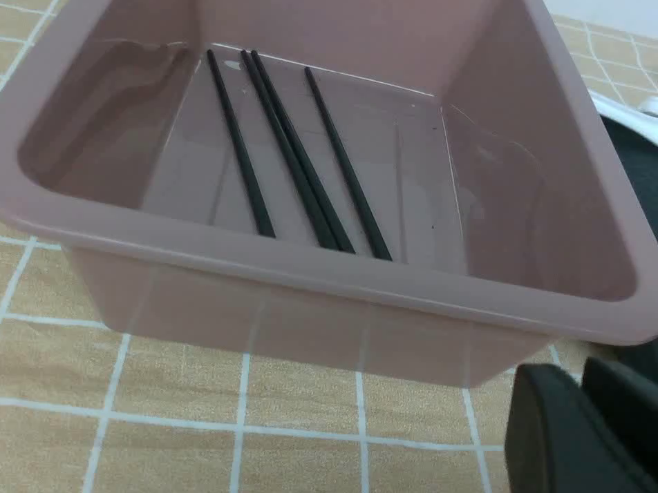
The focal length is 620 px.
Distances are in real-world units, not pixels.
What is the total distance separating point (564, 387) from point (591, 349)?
23.0cm

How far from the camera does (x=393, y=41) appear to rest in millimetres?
423

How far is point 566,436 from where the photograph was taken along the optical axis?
0.09m

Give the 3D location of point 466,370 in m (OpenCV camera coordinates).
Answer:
(0.057, 0.051, 0.255)

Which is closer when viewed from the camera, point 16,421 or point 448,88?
point 16,421

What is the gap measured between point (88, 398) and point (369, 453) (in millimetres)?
108

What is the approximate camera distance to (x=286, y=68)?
0.43m

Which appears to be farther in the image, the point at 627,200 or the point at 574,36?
the point at 574,36

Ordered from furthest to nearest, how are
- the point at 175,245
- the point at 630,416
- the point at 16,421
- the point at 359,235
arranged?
1. the point at 359,235
2. the point at 16,421
3. the point at 175,245
4. the point at 630,416

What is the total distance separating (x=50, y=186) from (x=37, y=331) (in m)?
0.07

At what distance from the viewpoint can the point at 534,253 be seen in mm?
281

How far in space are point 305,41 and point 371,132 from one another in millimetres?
82

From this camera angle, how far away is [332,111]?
1.335ft

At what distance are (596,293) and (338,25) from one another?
262mm

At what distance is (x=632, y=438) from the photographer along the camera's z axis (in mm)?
92

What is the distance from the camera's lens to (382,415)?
25.6cm

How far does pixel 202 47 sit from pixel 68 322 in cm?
23.5

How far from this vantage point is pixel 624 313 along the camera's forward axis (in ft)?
0.65

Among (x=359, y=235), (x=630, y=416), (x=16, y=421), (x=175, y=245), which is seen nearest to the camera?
(x=630, y=416)

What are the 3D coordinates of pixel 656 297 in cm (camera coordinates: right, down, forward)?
(10.8, 1.7, 20.7)

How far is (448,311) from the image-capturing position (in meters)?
0.18

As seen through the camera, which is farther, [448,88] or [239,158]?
[448,88]

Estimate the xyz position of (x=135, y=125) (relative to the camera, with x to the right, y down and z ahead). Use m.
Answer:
(-0.094, -0.059, 0.303)
